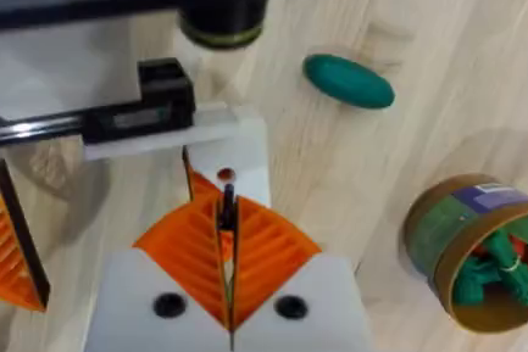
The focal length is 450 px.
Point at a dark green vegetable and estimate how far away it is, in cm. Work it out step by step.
Pixel: (349, 79)
Edge pixels: (302, 63), (394, 99)
Span in pixels = √((394 − 302)² + (99 − 63)²) = 99 px
Actual span ≈ 8.9 cm
Depth = focal length × actual span / span in pixels = 450 × 8.9 / 99 = 40.5 cm
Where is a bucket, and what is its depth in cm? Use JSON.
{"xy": [489, 253], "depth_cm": 44.4}
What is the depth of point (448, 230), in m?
0.420
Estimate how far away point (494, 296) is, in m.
0.472
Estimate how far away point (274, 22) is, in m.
0.376
